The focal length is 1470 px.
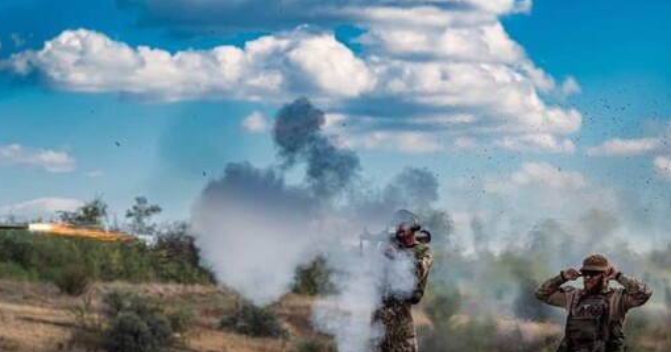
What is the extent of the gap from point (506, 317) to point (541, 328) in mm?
1897

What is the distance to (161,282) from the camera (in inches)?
2779

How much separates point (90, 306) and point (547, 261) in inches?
648

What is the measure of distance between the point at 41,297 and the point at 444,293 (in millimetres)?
15489

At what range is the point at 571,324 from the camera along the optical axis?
1575 centimetres

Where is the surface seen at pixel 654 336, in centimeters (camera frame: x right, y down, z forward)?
(922, 465, 4278)

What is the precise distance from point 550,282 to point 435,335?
1461 inches

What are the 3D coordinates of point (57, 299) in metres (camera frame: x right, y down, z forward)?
(-10.73, 4.78, 56.51)

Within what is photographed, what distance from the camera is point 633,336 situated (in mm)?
42637

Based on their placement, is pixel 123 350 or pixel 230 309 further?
pixel 230 309

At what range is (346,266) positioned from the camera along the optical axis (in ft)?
62.8

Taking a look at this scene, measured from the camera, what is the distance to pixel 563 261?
4576 centimetres

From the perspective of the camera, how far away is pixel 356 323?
1863cm

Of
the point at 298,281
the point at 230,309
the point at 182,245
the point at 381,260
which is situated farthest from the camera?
the point at 230,309

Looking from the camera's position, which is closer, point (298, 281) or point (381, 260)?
point (381, 260)

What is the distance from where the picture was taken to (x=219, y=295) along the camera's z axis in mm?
69096

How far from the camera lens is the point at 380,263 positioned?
1750cm

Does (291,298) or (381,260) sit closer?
(381,260)

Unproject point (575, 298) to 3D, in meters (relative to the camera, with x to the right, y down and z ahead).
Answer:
(2.58, 1.32, 15.89)

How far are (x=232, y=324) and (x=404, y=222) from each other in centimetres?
3795

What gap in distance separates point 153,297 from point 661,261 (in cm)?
2627

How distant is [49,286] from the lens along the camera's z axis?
60.8 m

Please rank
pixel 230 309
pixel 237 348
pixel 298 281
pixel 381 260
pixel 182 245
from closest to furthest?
pixel 381 260 → pixel 298 281 → pixel 182 245 → pixel 237 348 → pixel 230 309
